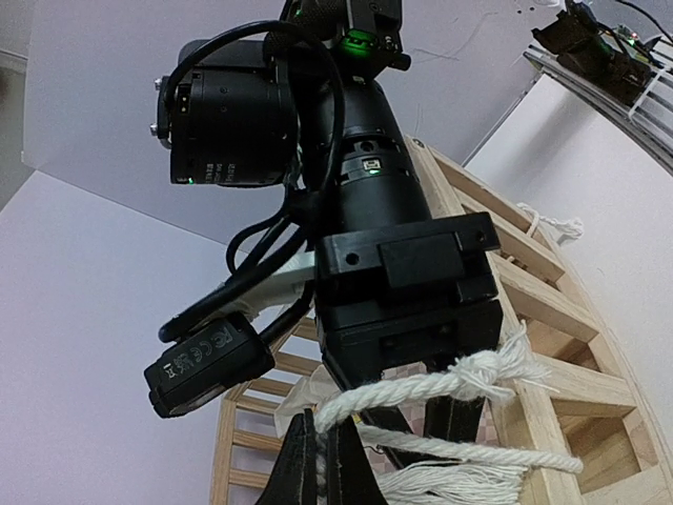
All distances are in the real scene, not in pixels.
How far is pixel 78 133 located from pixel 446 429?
34.90 inches

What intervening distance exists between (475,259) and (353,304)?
1.85 inches

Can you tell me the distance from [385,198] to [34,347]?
0.689 metres

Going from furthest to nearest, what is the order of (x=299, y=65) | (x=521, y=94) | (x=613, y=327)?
(x=521, y=94), (x=613, y=327), (x=299, y=65)

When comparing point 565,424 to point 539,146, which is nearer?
point 565,424

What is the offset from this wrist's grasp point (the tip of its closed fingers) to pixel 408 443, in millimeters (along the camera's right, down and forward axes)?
(26, 8, 5)

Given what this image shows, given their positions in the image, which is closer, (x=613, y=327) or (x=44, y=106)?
(x=613, y=327)

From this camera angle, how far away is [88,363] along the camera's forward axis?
0.532 metres

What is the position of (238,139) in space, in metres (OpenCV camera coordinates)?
(-0.037, -0.046, 0.144)

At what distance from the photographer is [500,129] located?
0.616 metres

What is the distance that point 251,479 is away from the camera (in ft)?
1.565

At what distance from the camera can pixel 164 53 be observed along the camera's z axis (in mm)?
566

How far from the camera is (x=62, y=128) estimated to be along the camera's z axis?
645 mm

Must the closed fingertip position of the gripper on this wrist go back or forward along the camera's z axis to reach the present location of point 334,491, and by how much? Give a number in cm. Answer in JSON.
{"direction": "back", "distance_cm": 3.3}

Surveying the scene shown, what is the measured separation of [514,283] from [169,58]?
0.681 meters

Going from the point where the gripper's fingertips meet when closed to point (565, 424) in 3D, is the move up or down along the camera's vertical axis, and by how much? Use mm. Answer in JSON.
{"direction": "down", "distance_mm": 101}

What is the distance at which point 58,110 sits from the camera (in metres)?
0.613

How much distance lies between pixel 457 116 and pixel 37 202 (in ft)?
3.231

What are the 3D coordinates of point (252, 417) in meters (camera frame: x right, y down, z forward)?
(-0.135, 0.312, 0.597)

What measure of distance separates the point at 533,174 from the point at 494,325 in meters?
0.498

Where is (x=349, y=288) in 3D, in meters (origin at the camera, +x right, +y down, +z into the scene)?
(0.007, 0.013, 0.115)

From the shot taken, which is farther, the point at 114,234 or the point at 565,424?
the point at 114,234

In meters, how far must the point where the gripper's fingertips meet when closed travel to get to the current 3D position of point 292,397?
0.495

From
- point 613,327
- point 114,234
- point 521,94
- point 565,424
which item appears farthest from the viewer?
point 114,234

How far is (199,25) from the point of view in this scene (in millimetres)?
534

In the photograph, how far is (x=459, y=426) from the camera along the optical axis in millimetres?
114

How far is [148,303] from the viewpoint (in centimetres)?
68.5
